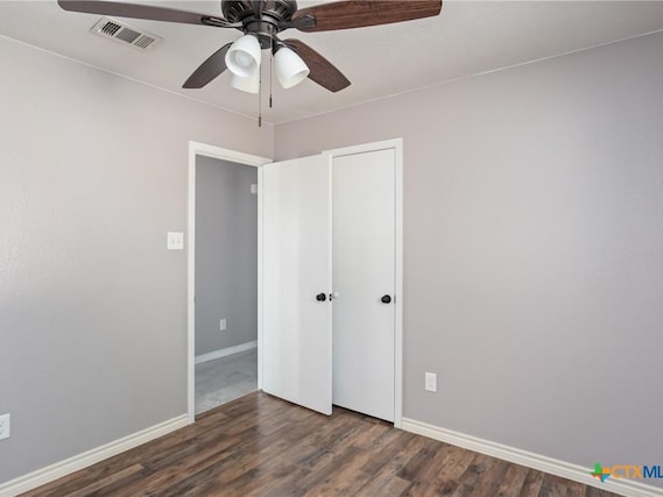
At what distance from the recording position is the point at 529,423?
7.93ft

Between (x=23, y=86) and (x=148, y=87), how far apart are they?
0.73 m

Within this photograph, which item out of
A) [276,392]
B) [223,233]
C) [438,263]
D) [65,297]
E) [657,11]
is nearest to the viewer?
[657,11]

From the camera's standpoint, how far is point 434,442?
268 centimetres

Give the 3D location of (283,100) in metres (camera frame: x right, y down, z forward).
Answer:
(-0.37, -1.13, 3.00)

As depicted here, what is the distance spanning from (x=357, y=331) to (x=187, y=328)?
129 centimetres

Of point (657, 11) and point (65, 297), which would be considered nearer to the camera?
point (657, 11)

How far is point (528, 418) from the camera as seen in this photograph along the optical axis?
2422 mm

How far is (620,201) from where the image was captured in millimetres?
2166

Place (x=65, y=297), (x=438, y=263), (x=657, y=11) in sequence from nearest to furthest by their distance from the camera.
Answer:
(x=657, y=11)
(x=65, y=297)
(x=438, y=263)

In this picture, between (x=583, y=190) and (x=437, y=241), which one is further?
(x=437, y=241)

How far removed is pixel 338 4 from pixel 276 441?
100 inches

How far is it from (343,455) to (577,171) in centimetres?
219

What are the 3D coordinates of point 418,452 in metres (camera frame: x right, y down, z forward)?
(0.56, 1.31, 2.56)

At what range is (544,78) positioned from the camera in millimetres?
2364

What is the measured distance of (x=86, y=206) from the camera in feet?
7.65

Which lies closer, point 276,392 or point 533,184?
point 533,184

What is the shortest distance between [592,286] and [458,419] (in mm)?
1177

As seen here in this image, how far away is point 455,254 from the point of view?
2654mm

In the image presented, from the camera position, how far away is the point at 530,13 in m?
1.89

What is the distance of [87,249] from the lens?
2334mm

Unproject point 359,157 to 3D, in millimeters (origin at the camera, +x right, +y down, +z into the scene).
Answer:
(212, -705, 3075)

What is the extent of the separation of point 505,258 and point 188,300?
2194mm
